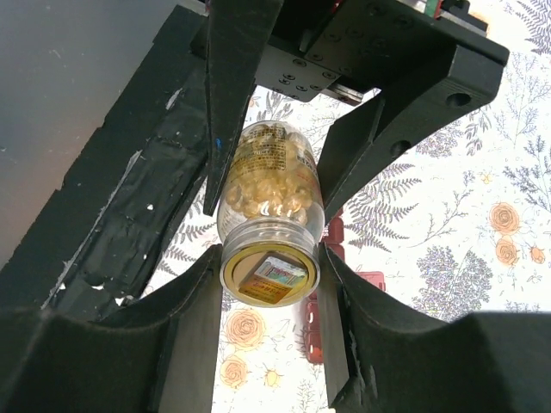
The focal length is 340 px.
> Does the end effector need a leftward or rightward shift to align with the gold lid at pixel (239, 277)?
left
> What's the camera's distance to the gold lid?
~5.2 in
